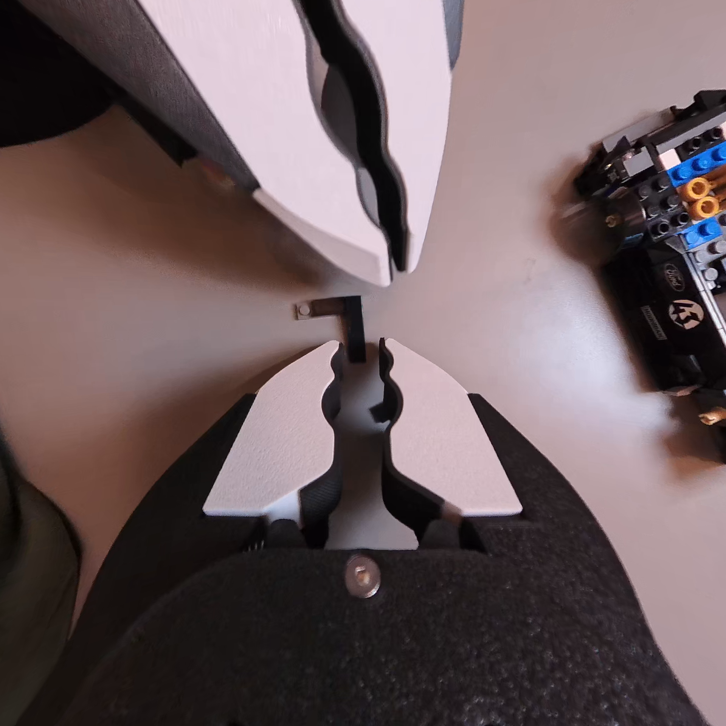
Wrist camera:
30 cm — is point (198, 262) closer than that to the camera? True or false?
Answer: true
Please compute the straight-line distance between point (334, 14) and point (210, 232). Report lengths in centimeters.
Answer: roughly 11.2 cm
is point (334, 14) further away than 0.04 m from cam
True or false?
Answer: true
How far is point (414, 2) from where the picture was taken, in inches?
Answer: roughly 2.7 in
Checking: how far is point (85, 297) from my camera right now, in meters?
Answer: roughly 0.156 m
